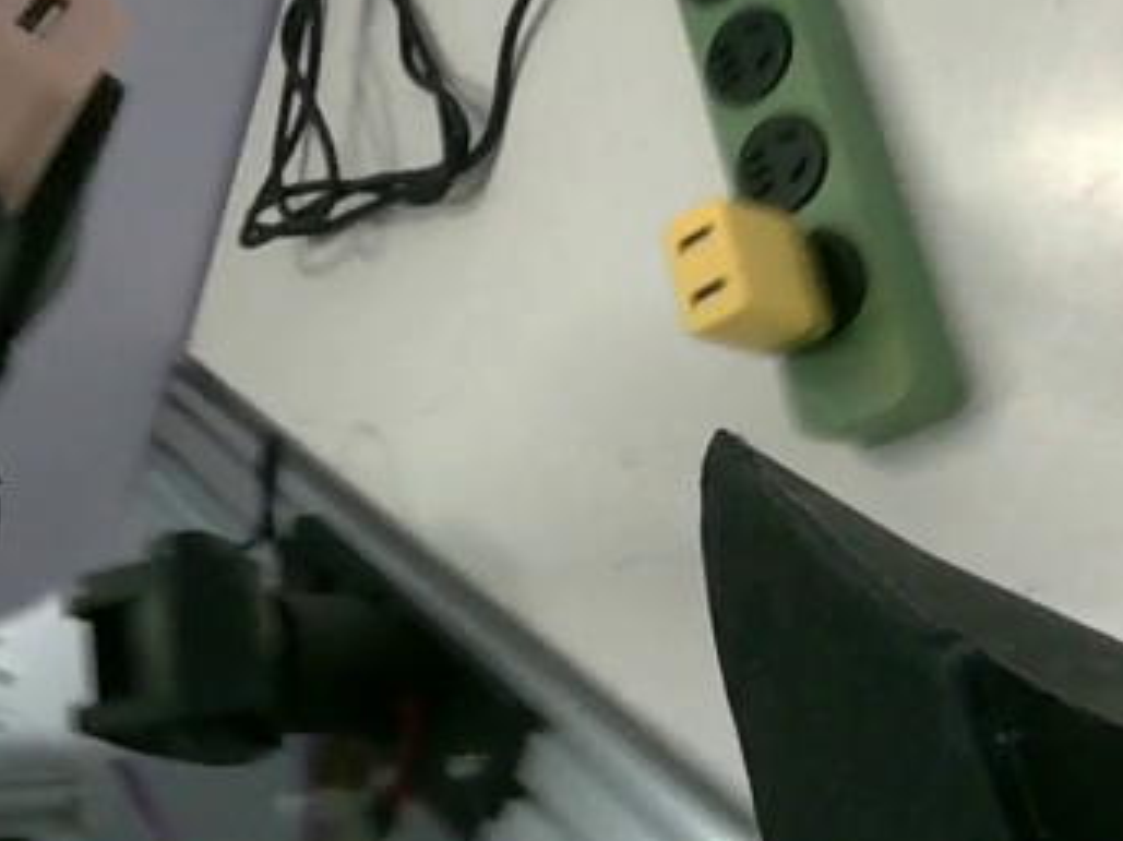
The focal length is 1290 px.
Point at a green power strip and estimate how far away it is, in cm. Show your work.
Position in the image: (793, 116)
Endpoints: (720, 146), (869, 98)
Apparent size = √((869 − 720)² + (146 − 98)²) = 157 px
Real size ≈ 5.2 cm
Distance = focal length × real size ÷ apparent size = 1290 × 5.2 ÷ 157 = 42.7 cm
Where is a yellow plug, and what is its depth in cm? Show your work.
Position in the image: (741, 263)
Endpoints: (719, 201), (769, 353)
Apparent size = √((769 − 719)² + (353 − 201)²) = 160 px
Real size ≈ 5.0 cm
Distance = focal length × real size ÷ apparent size = 1290 × 5.0 ÷ 160 = 40.3 cm
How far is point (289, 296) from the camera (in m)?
0.74
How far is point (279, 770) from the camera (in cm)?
67.3
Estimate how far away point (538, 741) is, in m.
0.52
